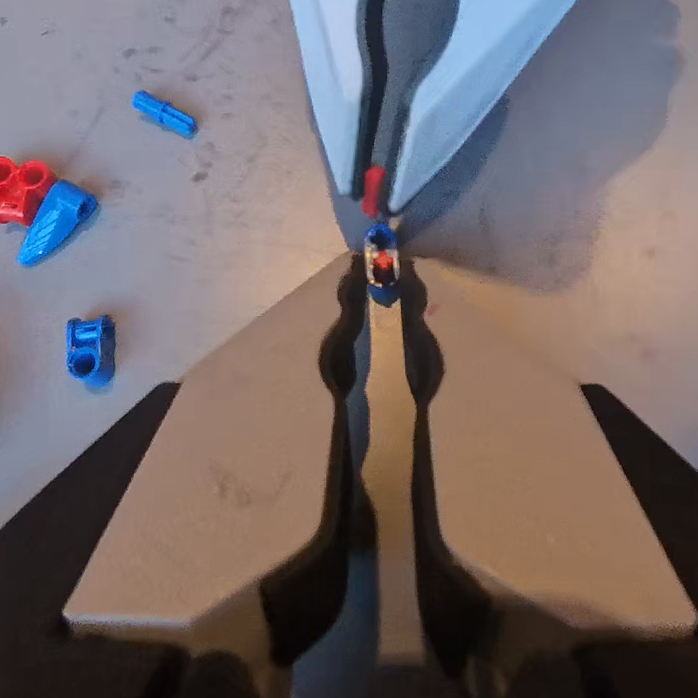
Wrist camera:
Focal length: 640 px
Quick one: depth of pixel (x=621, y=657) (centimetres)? 6.1 cm
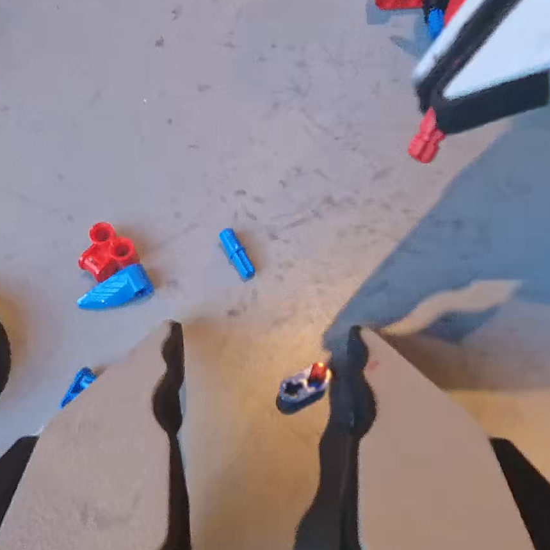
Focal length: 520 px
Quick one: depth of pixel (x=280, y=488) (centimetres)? 13.6 cm
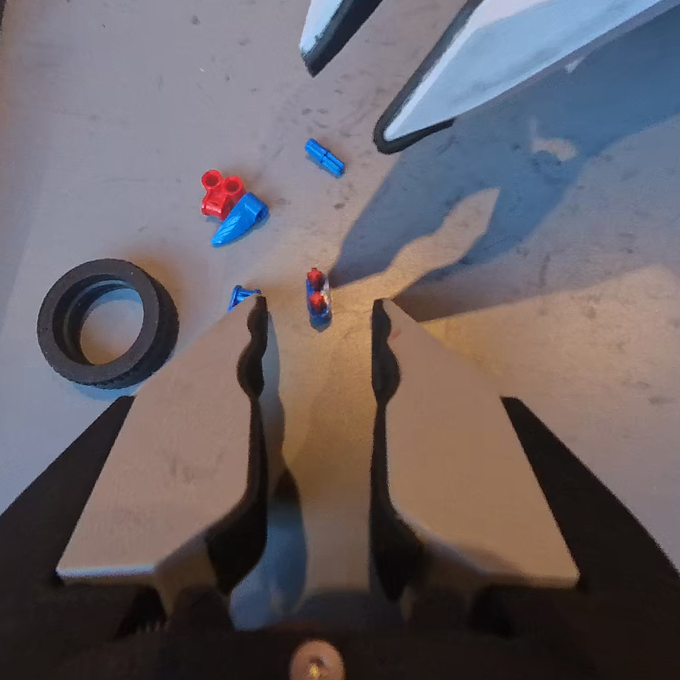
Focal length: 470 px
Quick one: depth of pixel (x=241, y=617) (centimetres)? 13.7 cm
